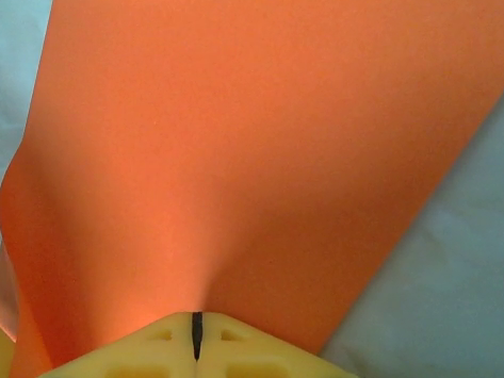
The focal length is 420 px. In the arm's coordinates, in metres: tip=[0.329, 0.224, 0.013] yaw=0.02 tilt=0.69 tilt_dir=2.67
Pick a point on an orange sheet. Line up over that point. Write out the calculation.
Orange sheet: at (263, 87)
Going straight down, the gripper lands at: (206, 331)
Gap right in the image ~ 0.013 m
Gap up in the image ~ 0.054 m
Image right, in the arm's axes = (cos(yaw), sin(yaw)) = (cos(0.02), sin(0.02)) = (1.000, 0.020)
Image up, in the arm's axes = (-sin(yaw), cos(yaw)) = (-0.020, 1.000)
Move = gap right * image right + gap up * image up = 0.013 * (1.000, 0.020) + 0.054 * (-0.020, 1.000) = (0.012, 0.054) m
Goal = tip + move = (0.329, 0.224) + (0.012, 0.054) = (0.341, 0.278) m
Length of the move = sqrt(0.012**2 + 0.054**2) = 0.055 m
Already lined up (within 0.02 m)? 0.055 >= 0.02, so no
